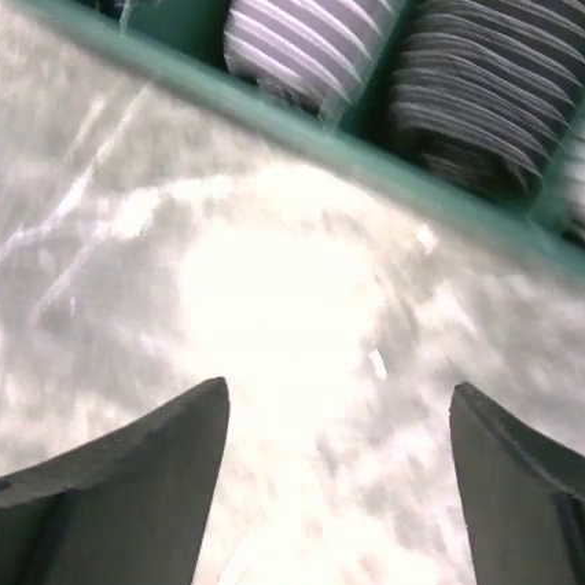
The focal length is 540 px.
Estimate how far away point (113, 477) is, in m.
0.083
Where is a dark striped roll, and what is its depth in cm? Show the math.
Position in the image: (492, 74)
Edges: (408, 36), (573, 106)
Span in the image = sqrt((573 - 408)^2 + (106 - 36)^2) = 179 px
True span: about 4.8 cm
Depth = focal length * true span / span in the image = 540 * 4.8 / 179 = 14.5 cm
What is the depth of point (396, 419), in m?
0.233
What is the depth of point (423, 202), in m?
0.211
